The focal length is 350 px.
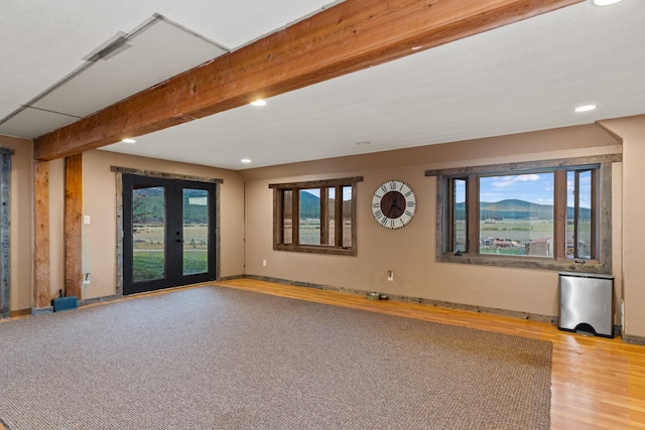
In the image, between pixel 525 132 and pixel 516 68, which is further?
pixel 525 132

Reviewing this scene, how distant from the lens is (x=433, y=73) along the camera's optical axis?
8.46 feet

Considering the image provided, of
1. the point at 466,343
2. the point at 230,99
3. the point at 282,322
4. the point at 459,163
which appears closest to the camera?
the point at 230,99

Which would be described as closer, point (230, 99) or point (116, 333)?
point (230, 99)

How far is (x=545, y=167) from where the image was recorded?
446 cm

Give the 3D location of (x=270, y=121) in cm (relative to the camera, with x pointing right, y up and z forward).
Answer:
(-57, 104, 387)

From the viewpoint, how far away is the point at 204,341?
11.7ft

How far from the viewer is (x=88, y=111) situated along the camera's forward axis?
11.7 feet

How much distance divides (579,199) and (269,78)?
15.5ft

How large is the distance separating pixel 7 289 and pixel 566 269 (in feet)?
23.6

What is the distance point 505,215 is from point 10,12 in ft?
19.9

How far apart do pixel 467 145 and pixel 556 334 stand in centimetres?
257

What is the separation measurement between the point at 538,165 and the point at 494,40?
295 cm

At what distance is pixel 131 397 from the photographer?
2461 mm

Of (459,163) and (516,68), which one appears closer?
(516,68)

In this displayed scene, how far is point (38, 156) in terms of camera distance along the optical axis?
4.69 meters

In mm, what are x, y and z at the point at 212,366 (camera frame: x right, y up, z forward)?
(-946, -1296, 2992)

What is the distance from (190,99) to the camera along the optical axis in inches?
104

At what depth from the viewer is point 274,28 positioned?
2.02 metres

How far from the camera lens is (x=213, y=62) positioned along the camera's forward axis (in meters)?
2.46

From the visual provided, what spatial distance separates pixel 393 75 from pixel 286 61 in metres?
0.96

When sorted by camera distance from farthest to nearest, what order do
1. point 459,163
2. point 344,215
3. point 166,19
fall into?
point 344,215 > point 459,163 > point 166,19

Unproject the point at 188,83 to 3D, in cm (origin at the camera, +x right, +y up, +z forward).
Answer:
(-102, 100, 266)
